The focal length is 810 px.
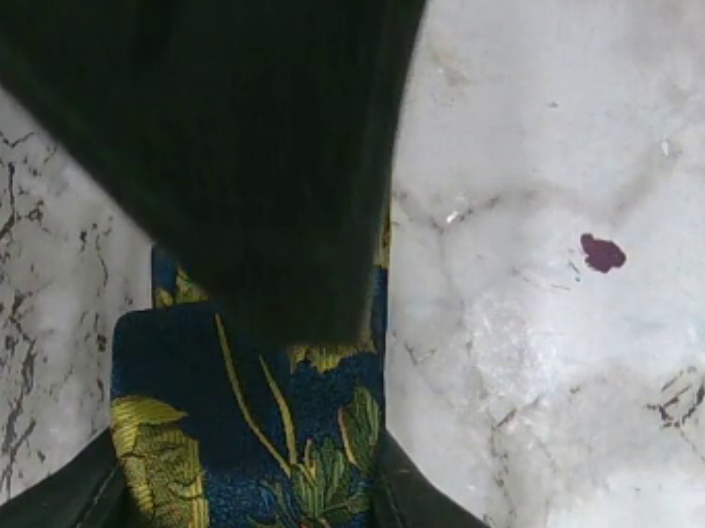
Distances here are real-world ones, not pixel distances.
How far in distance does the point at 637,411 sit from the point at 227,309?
0.360 feet

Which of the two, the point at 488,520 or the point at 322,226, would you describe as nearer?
the point at 322,226

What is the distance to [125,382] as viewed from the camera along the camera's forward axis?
0.109 meters

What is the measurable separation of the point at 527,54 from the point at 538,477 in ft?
0.298

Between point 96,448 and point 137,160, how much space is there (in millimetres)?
60

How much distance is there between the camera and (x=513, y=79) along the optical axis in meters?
0.182

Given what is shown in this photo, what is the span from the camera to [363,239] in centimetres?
8.1

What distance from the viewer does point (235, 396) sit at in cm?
10.8

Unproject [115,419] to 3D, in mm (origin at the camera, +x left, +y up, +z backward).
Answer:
(32, -21, -107)

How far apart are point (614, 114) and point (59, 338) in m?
0.125

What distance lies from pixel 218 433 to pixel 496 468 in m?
0.070

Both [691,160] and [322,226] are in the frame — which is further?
[691,160]

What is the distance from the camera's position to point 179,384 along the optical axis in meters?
0.109

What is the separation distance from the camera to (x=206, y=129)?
0.073 m

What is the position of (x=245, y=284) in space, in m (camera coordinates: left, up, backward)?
(0.011, -0.002, -0.080)

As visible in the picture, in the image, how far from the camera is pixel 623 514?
0.155 meters

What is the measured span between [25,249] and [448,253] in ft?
0.277

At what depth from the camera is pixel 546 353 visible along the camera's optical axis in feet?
0.537

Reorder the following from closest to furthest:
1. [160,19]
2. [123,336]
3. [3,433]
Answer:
[160,19] → [123,336] → [3,433]

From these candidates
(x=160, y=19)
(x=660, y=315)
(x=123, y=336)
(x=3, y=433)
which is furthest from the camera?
(x=660, y=315)

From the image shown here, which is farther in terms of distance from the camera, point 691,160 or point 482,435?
point 691,160

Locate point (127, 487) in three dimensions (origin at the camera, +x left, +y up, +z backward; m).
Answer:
(0.030, -0.030, -0.104)

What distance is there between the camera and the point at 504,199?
0.173 meters
